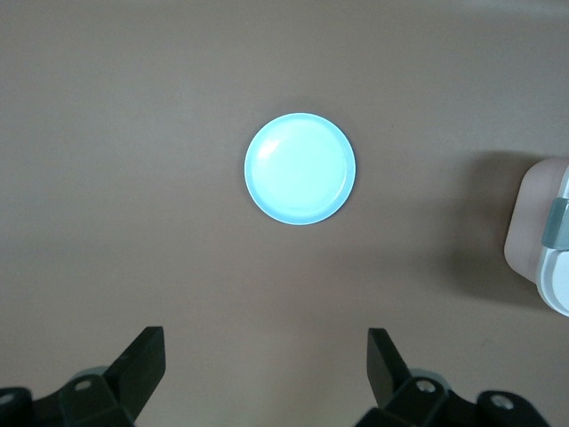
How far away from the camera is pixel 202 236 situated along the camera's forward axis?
0.622 meters

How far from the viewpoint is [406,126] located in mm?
574

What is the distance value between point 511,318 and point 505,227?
167 millimetres

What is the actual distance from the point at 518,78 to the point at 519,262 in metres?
0.296

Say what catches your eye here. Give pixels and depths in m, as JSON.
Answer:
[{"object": "light blue plate", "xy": [300, 168], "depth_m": 0.586}]

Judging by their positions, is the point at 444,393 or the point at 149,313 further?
the point at 149,313

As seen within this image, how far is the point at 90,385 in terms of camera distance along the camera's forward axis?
0.340 feet

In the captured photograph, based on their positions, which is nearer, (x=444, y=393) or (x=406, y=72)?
(x=444, y=393)

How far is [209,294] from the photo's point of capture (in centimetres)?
63.6

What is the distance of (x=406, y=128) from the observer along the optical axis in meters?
0.574

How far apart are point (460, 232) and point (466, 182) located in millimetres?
86

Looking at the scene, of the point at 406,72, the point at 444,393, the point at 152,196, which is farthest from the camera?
the point at 152,196

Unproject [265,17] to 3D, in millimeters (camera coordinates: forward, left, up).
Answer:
(563, 36, 329)

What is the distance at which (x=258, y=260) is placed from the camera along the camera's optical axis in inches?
24.46

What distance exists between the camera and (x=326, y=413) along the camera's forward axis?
2.152 ft

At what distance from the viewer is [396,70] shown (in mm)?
562

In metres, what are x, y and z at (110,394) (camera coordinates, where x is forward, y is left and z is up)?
(0.100, 0.052, -0.052)

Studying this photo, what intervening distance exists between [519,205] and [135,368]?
0.607 m
